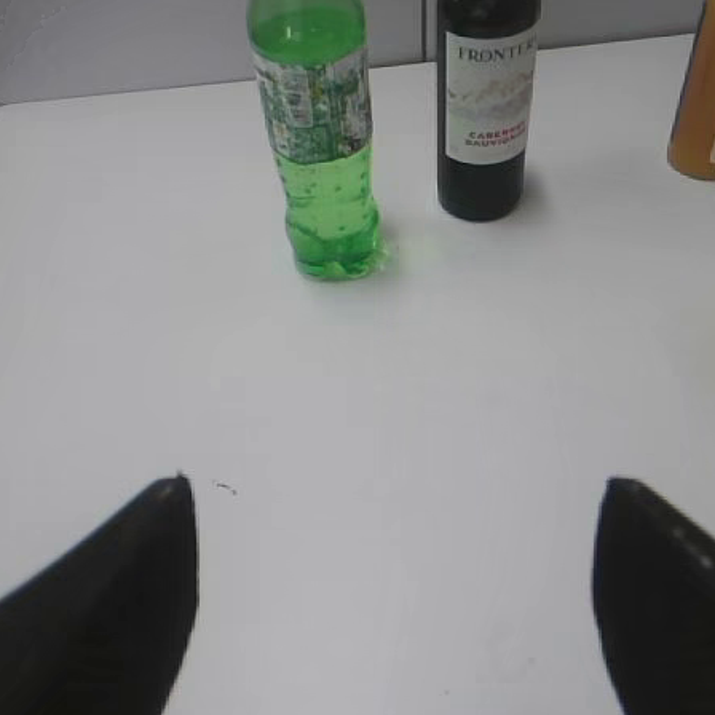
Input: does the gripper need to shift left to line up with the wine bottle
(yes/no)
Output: No.
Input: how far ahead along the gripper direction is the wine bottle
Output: Approx. 14.9 in.
